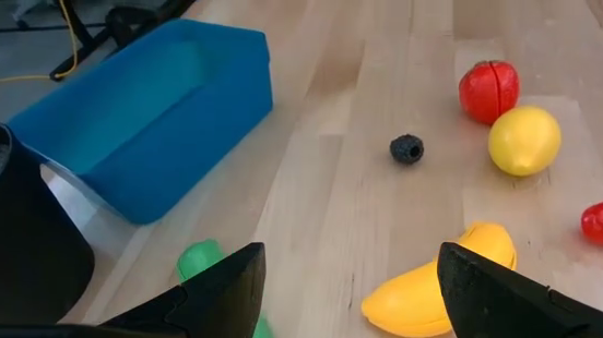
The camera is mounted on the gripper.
To set a cup down right next to the lumpy green pea pod at (203, 254), which side of the image should it go on, left or right?
A: left B: right
A: left

Quick one, camera's view: which side of the lumpy green pea pod at (203, 254) is closer to the gripper, left or right?
A: left B: right
B: right

Suppose the dark round plant pot at (31, 252) moved straight down the image without any sideways drift. Would it end up in the left half of the frame?
A: no B: yes
B: yes

